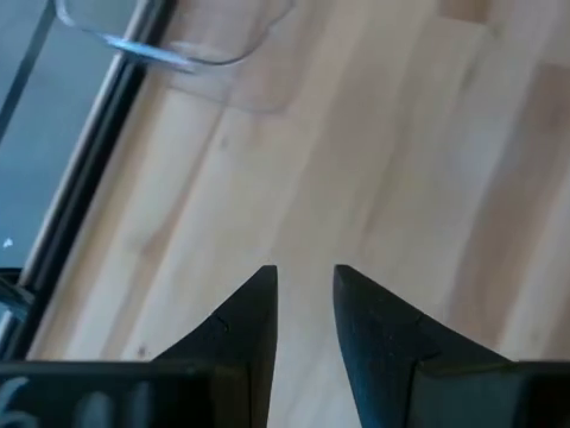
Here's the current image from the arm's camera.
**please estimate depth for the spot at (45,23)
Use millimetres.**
about 1685 millimetres

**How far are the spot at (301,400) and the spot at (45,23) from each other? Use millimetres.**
about 2026 millimetres

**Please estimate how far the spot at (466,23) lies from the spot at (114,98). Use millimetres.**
about 314 millimetres

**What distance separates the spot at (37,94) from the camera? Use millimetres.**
about 1503 millimetres

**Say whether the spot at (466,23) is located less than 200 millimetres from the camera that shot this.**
nope

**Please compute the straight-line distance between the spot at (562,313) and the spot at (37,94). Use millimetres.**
about 1796 millimetres

